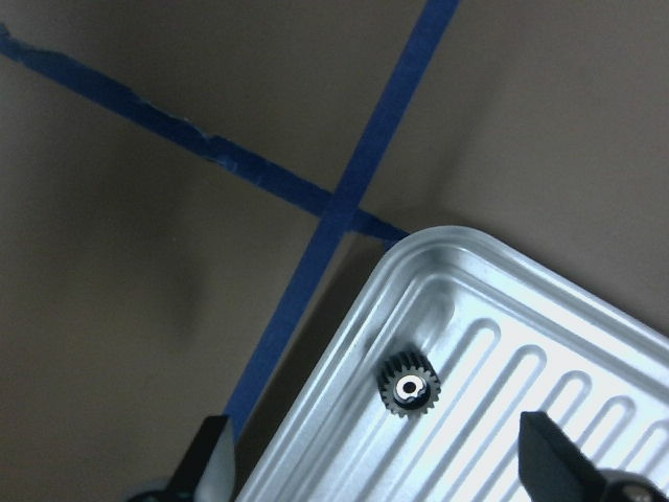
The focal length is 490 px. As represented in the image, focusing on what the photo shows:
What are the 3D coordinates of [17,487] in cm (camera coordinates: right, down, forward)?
(-13.2, 9.8, 19.9)

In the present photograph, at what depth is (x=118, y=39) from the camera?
0.547 feet

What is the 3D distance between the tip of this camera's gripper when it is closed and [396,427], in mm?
30

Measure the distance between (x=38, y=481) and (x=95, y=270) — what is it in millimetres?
95

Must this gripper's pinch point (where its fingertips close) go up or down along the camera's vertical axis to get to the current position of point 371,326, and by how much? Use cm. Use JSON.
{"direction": "up", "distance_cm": 3.0}

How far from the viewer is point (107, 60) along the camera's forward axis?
16.8cm

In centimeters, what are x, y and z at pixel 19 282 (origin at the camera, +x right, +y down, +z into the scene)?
(-12.0, 1.2, 18.3)

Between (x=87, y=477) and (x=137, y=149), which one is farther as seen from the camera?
(x=87, y=477)

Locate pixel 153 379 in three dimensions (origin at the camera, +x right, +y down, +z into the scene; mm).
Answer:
(-71, 50, 188)

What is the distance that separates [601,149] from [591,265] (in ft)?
0.135

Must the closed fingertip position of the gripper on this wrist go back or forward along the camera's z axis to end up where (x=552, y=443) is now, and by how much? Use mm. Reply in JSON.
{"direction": "back", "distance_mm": 36}

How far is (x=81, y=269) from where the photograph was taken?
7.15 inches

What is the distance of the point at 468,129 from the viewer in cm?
16.8

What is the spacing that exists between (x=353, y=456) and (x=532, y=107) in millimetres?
144

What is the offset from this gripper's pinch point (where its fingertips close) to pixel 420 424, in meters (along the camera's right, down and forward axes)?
(0.020, 0.008, 0.025)

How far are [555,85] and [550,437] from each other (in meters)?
0.113

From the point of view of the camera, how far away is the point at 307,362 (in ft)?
0.610

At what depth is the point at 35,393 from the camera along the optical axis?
0.191 meters

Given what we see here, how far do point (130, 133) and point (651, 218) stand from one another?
187 millimetres

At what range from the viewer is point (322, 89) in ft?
0.550

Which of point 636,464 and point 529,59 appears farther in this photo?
point 636,464

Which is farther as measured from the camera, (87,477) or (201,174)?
(87,477)

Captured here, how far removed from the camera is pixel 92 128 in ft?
0.565

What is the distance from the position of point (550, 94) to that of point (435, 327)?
0.090 metres

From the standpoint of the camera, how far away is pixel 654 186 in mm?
170
